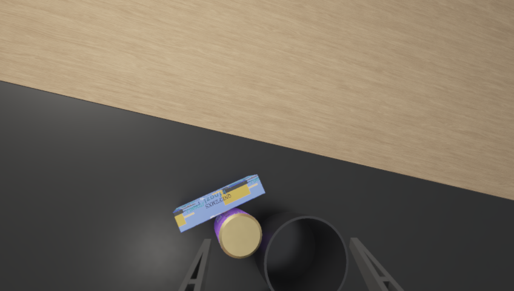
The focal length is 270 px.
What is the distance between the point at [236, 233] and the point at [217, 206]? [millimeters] 56
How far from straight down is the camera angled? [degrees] 15
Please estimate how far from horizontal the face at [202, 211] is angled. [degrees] 0
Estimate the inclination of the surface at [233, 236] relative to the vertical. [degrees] 90
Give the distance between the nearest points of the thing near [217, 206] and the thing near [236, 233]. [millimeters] 5
